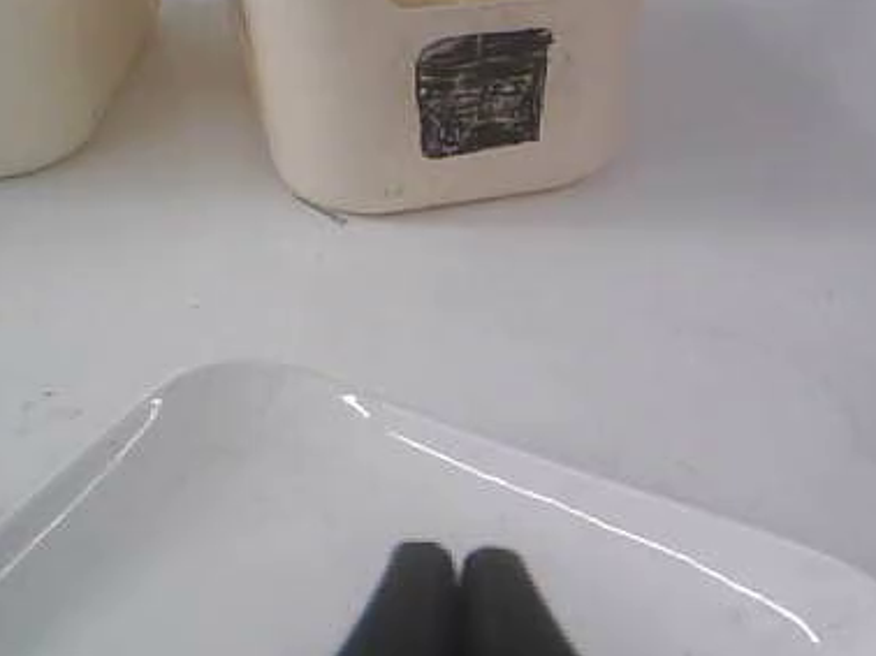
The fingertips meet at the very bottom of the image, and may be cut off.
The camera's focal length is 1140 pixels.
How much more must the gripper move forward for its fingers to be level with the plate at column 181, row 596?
Around 18.8 centimeters
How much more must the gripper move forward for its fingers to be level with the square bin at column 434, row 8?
Around 35.3 centimeters
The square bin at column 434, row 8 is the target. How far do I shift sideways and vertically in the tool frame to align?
Left by 0.6 centimeters; up by 3.2 centimeters
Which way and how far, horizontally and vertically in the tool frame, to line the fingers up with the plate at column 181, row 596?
Left by 8.0 centimeters; down by 12.1 centimeters
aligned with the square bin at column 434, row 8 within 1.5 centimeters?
No
